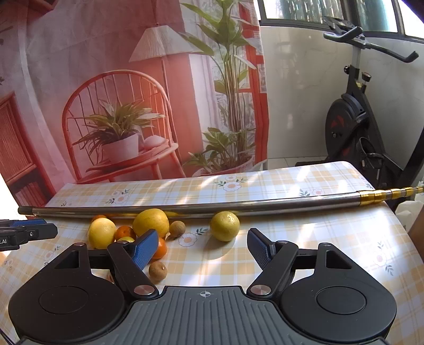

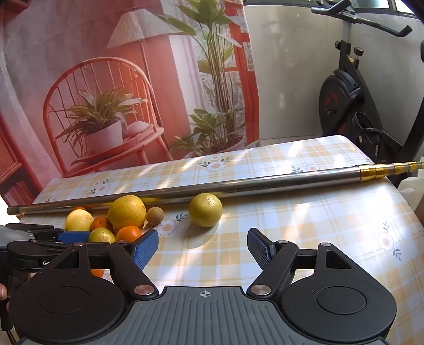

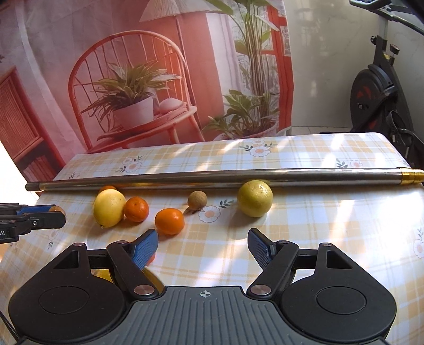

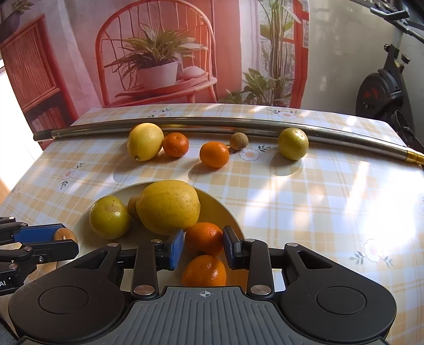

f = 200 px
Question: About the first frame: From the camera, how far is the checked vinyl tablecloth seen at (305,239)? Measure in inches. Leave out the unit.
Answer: 10.9

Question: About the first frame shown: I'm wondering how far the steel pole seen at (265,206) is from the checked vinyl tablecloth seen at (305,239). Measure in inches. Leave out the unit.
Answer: 3.5

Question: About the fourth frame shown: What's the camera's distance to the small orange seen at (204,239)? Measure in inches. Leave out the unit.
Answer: 5.6

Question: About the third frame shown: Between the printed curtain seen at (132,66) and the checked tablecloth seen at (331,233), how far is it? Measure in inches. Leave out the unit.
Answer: 25.8

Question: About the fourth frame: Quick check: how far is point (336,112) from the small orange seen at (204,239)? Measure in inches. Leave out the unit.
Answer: 59.4

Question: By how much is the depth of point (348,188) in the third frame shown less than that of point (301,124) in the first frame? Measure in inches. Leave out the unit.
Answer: 39.5

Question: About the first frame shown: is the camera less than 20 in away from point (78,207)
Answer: yes

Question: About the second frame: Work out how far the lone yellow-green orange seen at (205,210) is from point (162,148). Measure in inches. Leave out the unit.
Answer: 22.4

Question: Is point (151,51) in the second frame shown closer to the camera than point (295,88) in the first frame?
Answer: yes

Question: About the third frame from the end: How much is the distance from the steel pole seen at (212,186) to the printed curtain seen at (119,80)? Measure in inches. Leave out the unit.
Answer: 20.7

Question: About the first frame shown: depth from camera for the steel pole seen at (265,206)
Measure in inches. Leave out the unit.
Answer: 12.8

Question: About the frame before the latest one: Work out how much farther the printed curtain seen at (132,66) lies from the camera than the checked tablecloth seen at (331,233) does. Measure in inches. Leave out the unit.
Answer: 12.1

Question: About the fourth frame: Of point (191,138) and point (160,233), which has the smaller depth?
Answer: point (160,233)

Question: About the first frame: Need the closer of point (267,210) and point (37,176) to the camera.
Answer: point (267,210)

